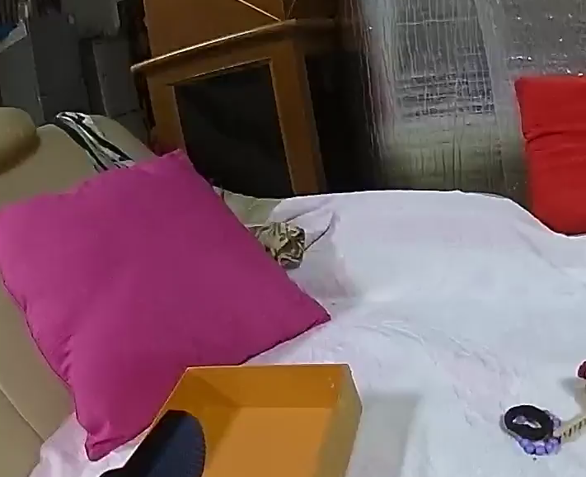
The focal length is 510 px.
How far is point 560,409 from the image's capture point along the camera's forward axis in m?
0.429

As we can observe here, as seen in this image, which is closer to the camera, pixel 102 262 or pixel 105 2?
pixel 102 262

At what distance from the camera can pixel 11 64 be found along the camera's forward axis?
12.692 ft

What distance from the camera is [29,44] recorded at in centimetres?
371.7

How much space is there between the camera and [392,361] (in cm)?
58.3

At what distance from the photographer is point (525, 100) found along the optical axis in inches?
40.50

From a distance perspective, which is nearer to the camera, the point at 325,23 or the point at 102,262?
the point at 102,262

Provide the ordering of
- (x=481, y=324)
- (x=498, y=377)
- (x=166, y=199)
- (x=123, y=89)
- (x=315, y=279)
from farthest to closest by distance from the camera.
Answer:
(x=123, y=89) → (x=315, y=279) → (x=166, y=199) → (x=481, y=324) → (x=498, y=377)

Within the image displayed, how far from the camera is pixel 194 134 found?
121.0 cm

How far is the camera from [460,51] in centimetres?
108.9

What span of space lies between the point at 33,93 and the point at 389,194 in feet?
13.099

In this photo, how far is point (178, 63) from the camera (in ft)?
3.709

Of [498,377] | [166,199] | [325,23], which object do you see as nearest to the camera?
[498,377]

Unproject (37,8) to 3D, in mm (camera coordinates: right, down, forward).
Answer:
(-2372, -1990, 3751)

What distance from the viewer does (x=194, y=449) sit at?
0.110 meters

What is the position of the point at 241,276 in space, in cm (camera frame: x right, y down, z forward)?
(-7.2, 5.2, 69.5)

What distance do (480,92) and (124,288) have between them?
3.012 ft

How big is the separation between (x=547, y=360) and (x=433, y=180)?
0.809 m

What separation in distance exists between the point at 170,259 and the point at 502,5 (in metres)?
0.901

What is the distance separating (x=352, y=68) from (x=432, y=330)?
2.635 ft

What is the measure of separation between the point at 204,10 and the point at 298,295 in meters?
0.729

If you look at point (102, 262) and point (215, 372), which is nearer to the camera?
point (215, 372)

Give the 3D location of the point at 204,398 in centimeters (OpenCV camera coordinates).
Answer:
(-10.9, 18.1, 56.7)
